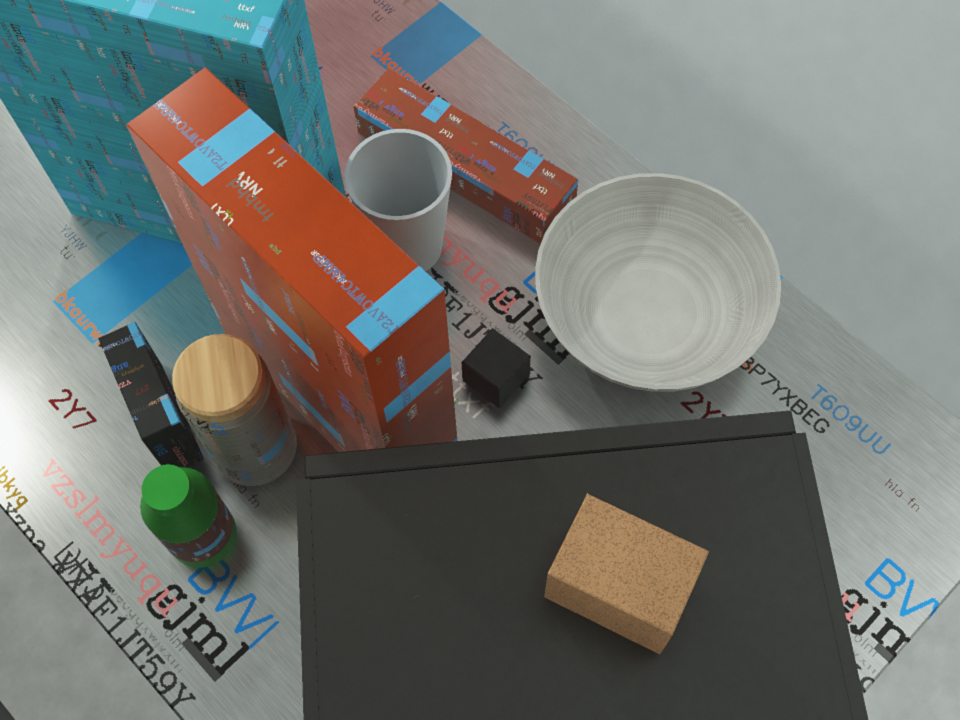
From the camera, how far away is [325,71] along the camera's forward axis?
102.1 centimetres

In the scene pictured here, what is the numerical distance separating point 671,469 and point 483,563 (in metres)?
0.116

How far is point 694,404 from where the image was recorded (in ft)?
2.923

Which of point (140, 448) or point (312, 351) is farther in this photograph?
point (140, 448)

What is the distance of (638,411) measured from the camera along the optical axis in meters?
0.889

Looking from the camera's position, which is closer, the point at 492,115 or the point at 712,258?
the point at 712,258

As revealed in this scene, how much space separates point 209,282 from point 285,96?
14.5 cm

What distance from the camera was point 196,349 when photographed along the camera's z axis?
2.506ft

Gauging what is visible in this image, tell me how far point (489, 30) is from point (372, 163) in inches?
32.13

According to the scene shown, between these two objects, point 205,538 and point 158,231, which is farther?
point 158,231

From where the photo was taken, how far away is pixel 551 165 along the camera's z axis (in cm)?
93.4

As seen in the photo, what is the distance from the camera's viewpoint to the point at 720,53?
1.291 meters

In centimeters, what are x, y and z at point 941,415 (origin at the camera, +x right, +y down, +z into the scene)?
(33.8, 4.1, 88.5)

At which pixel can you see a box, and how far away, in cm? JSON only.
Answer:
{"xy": [472, 154], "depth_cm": 93.9}

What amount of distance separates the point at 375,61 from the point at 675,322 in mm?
344

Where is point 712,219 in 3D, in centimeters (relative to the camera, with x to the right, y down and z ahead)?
(17.6, -10.6, 91.3)

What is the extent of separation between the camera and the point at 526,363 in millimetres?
874

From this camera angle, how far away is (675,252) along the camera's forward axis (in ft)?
3.061
